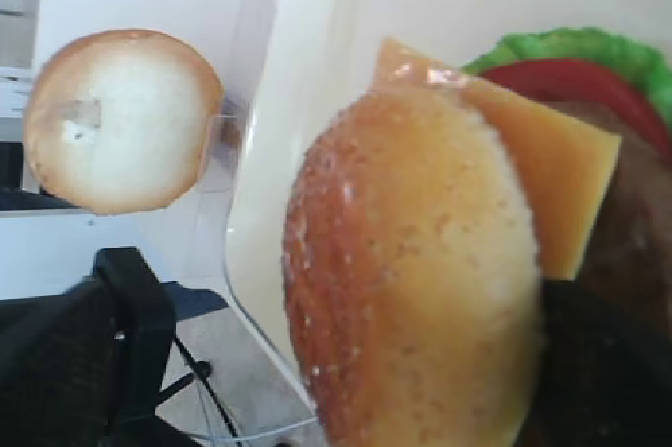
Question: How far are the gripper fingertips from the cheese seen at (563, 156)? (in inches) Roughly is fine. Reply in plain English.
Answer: The straight-line distance between the gripper tips and the cheese seen at (563, 156) is 2 in.

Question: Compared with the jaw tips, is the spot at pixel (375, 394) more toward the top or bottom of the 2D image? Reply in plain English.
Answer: The spot at pixel (375, 394) is closer to the bottom edge than the jaw tips.

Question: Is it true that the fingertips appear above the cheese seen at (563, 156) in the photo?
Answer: No.

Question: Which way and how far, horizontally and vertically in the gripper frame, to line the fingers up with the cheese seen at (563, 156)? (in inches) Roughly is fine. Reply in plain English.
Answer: To line the gripper up with the cheese seen at (563, 156) in its own frame, it should move 2 in to the right and 1 in up.

